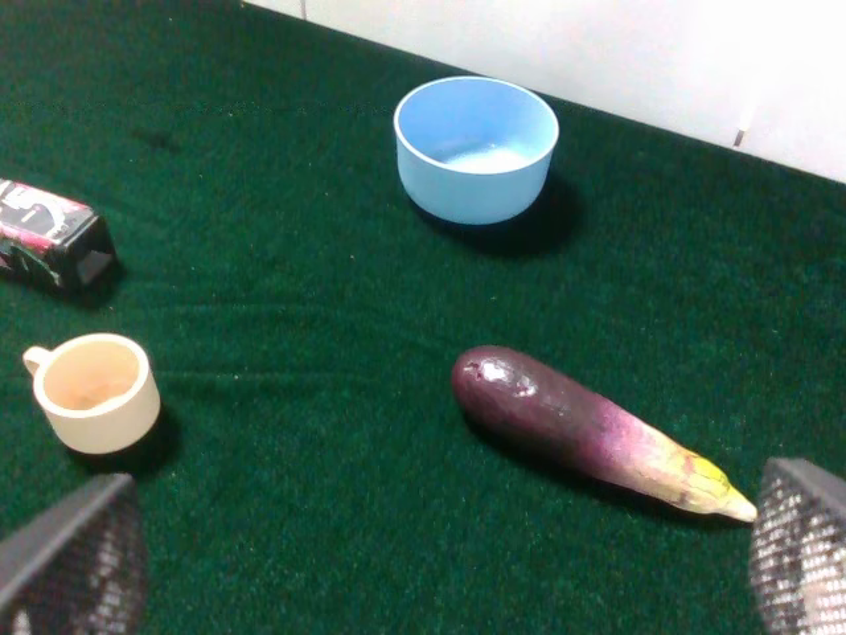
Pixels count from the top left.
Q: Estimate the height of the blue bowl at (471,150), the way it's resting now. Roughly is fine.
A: 53 mm.
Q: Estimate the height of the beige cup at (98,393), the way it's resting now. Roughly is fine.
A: 42 mm.
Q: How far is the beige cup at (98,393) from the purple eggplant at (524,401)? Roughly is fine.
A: 238 mm.
